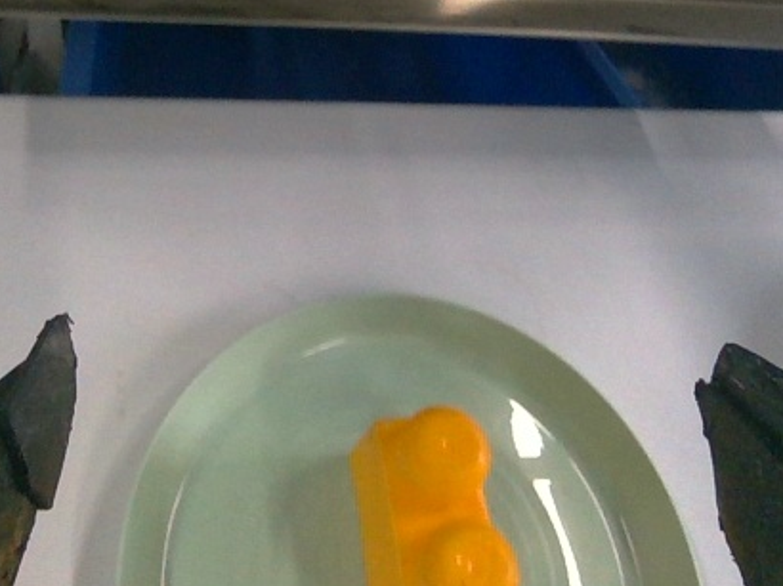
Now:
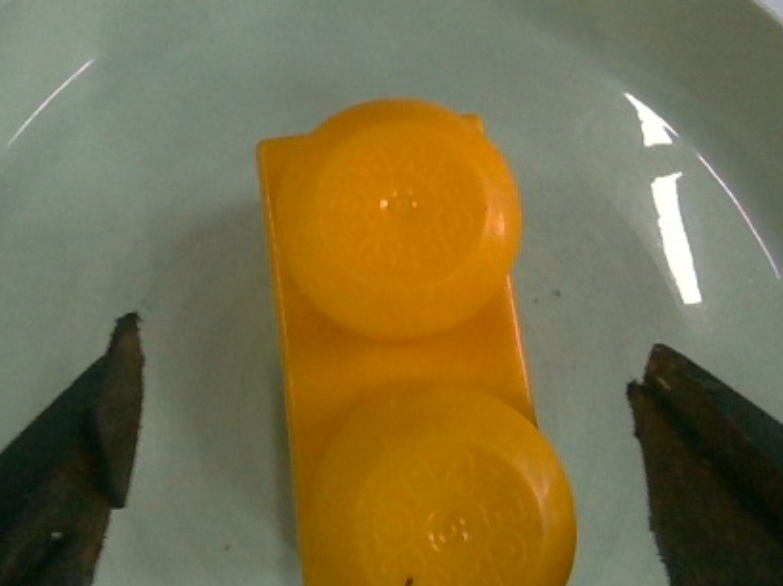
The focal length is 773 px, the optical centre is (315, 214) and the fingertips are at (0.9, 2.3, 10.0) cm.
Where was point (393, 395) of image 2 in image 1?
[442, 527]
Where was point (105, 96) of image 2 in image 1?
[263, 395]
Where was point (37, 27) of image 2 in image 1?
[239, 360]
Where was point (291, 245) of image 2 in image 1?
[408, 458]
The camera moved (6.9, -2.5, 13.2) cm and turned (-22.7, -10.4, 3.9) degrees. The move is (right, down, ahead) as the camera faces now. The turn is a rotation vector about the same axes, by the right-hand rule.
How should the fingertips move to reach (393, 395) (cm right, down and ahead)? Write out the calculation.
In image 1: (442, 527)
Lens distortion: small
Without the rotation = (442, 527) rotated by (22.7, 10.4, -3.9) degrees = (589, 198)
Disparity in y = 198 - 395 = -197 px
Pixels from centre = 198 - 214 = -16 px
Depth = (focal length * move down - pixels from centre * move ahead) / disparity = (773 * (-2.5) - (-16) * 13.2) / (-197) = (-1932.5 - (-211.2)) / (-197) = -1721.3 / (-197) = 8.7 cm
Right of the camera = (x - centre x) * depth / focal length = (393 - 315) * 8.7 / 773 = 0.9 cm
Down from the camera = (y - centre y) * depth / focal length = (395 - 214) * 8.7 / 773 = 2.0 cm
From the fingertips = (right, down, depth) - fingertips = (0.9, 2.0, 8.7) - (0.9, 2.3, 10.0) = (0.0, -0.3, -1.3) cm
Between the fingers? yes
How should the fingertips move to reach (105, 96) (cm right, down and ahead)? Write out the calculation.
In image 1: (263, 395)
Lens distortion: small
Without the rotation = (263, 395) rotated by (22.7, 10.4, -3.9) degrees = (407, 82)
Disparity in x = 407 - 105 = 302 px
Pixels from centre = 407 - 315 = 92 px
Depth = (focal length * move right - pixels from centre * move ahead) / disparity = (773 * 6.9 - 92 * 13.2) / 302 = (5333.7 - 1214.4) / 302 = 4119.3 / 302 = 13.6 cm
Right of the camera = (x - centre x) * depth / focal length = (105 - 315) * 13.6 / 773 = -3.7 cm
Down from the camera = (y - centre y) * depth / focal length = (96 - 214) * 13.6 / 773 = -2.1 cm
From the fingertips = (right, down, depth) - fingertips = (-3.7, -2.1, 13.6) - (0.9, 2.3, 10.0) = (-4.6, -4.4, 3.6) cm
Between the fingers? no
